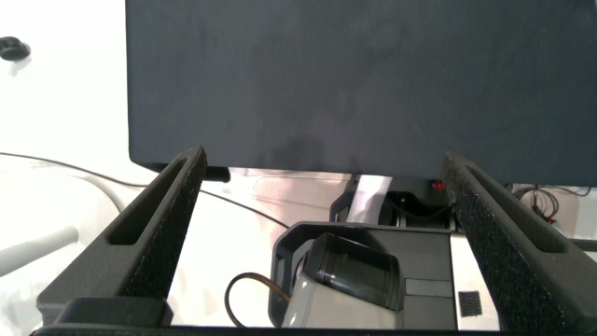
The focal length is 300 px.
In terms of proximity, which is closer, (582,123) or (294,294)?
(294,294)

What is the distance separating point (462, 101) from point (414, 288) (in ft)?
0.77

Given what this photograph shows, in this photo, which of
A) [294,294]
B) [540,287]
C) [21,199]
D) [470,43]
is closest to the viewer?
[540,287]

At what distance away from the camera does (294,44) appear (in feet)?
1.11

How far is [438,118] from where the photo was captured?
344 millimetres

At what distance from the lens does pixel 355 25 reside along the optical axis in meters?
0.33

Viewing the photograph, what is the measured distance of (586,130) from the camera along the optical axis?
0.34m

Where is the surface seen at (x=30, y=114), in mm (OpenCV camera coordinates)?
(-989, -198, 1107)

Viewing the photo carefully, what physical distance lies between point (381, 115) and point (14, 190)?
1393 millimetres

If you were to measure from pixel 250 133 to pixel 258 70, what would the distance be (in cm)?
7.1

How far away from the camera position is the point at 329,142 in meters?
0.35

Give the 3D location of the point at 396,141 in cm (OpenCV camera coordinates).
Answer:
(11.4, -3.0, 34.9)

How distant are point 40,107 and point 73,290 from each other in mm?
1397

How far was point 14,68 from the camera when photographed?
1.09 metres

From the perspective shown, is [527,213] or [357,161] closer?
[527,213]

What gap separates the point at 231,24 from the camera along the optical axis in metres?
0.34

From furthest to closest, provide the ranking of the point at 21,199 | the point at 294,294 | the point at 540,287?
1. the point at 21,199
2. the point at 294,294
3. the point at 540,287

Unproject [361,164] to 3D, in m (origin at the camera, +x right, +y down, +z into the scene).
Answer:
(0.074, -0.004, 0.353)

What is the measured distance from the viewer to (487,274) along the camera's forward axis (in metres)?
0.09

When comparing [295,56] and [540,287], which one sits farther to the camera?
[295,56]

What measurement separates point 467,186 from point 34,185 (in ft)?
4.78

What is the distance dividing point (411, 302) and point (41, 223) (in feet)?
4.37

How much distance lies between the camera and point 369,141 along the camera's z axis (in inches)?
13.76
